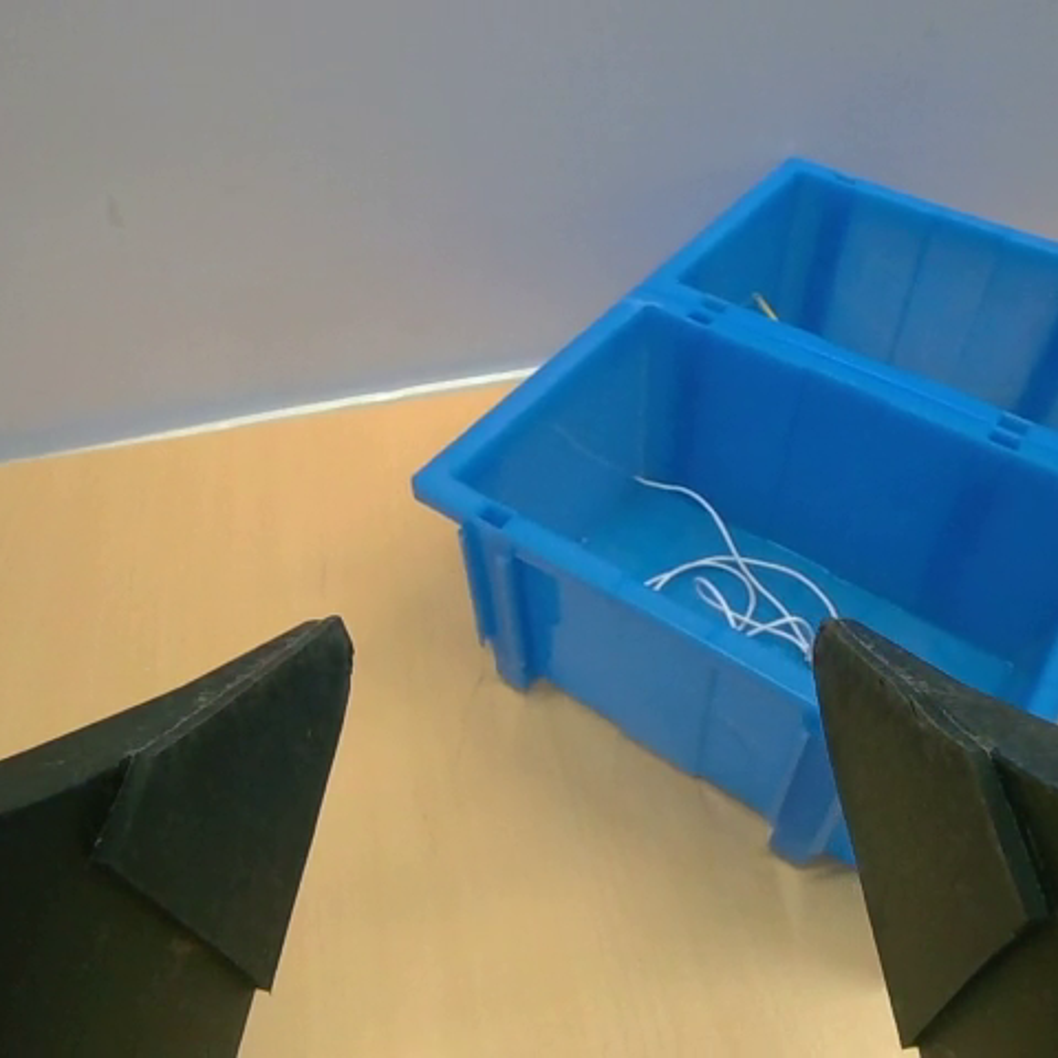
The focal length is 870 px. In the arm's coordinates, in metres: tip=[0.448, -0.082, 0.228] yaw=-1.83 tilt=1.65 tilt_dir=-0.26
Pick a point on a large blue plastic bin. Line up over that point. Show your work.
Large blue plastic bin: pixel (1037, 329)
Going straight down, the gripper lands at: (601, 1000)
Offset right in the picture ≈ 0.223 m
Offset up in the picture ≈ 0.292 m
Picture right, in the arm's axes = (cos(yaw), sin(yaw)) = (cos(-1.83), sin(-1.83)) = (-0.256, -0.967)
Picture up, in the arm's axes = (-sin(yaw), cos(yaw)) = (0.967, -0.256)
Move = offset right × picture right + offset up × picture up = 0.223 × (-0.256, -0.967) + 0.292 × (0.967, -0.256) = (0.225, -0.290) m
Target = tip + move = (0.448, -0.082) + (0.225, -0.290) = (0.673, -0.372) m
Distance to move = √(0.225² + (-0.290)²) = 0.367 m
Lined up to begin with (within 0.02 m)? 0.367 ≥ 0.02, so no
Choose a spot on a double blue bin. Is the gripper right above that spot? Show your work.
Double blue bin: pixel (880, 430)
Going straight down, the gripper lands at: (601, 1000)
Offset right in the picture ≈ 0.115 m
Offset up in the picture ≈ 0.185 m
Picture right, in the arm's axes = (cos(yaw), sin(yaw)) = (cos(-1.83), sin(-1.83)) = (-0.256, -0.967)
Picture up, in the arm's axes = (-sin(yaw), cos(yaw)) = (0.967, -0.256)
Move = offset right × picture right + offset up × picture up = 0.115 × (-0.256, -0.967) + 0.185 × (0.967, -0.256) = (0.149, -0.159) m
Target = tip + move = (0.448, -0.082) + (0.149, -0.159) = (0.597, -0.241) m
Distance to move = √(0.149² + (-0.159)²) = 0.218 m
Lined up (within 0.02 m)? 0.218 ≥ 0.02, so no
